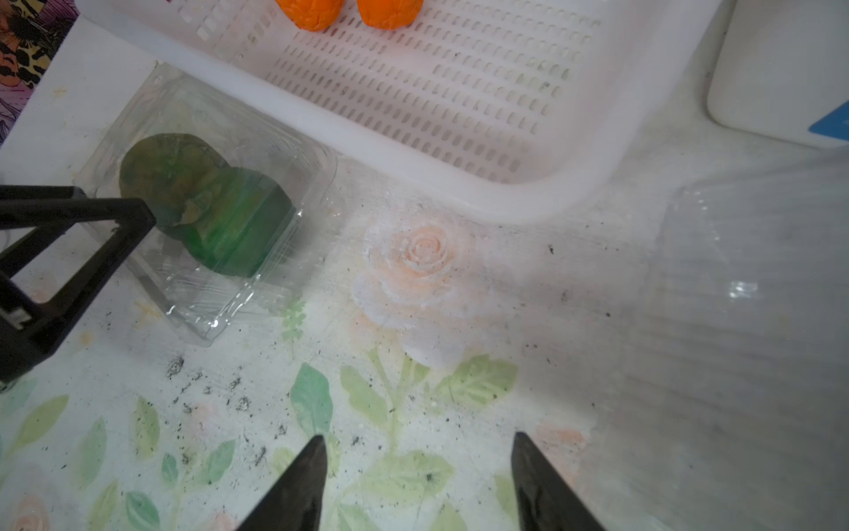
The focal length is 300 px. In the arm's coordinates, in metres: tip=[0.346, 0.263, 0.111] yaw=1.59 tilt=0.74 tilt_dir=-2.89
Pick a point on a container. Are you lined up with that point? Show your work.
Container: pixel (258, 297)
Going straight down, the gripper lands at: (451, 403)
Error right in the image ~ -0.151 m
Error up in the image ~ 0.068 m
Image right, in the arm's axes = (cos(yaw), sin(yaw)) = (cos(1.59), sin(1.59)) = (-0.019, 1.000)
Image up, in the arm's axes = (-sin(yaw), cos(yaw)) = (-1.000, -0.019)
Move = error right * image right + error up * image up = -0.151 * (-0.019, 1.000) + 0.068 * (-1.000, -0.019) = (-0.065, -0.152) m
Goal = tip + move = (0.346, 0.263) + (-0.065, -0.152) = (0.281, 0.111) m
Distance to move = sqrt((-0.065)**2 + (-0.152)**2) = 0.165 m
Lined up (within 0.02 m)? 0.165 >= 0.02, so no
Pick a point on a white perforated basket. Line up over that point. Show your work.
White perforated basket: pixel (496, 102)
Going straight down, the gripper lands at: (451, 403)
Error right in the image ~ 0.041 m
Error up in the image ~ 0.207 m
Image right, in the arm's axes = (cos(yaw), sin(yaw)) = (cos(1.59), sin(1.59)) = (-0.019, 1.000)
Image up, in the arm's axes = (-sin(yaw), cos(yaw)) = (-1.000, -0.019)
Move = error right * image right + error up * image up = 0.041 * (-0.019, 1.000) + 0.207 * (-1.000, -0.019) = (-0.208, 0.037) m
Goal = tip + move = (0.346, 0.263) + (-0.208, 0.037) = (0.138, 0.300) m
Distance to move = sqrt((-0.208)**2 + 0.037**2) = 0.211 m
Lined up to begin with (within 0.02 m)? 0.211 >= 0.02, so no
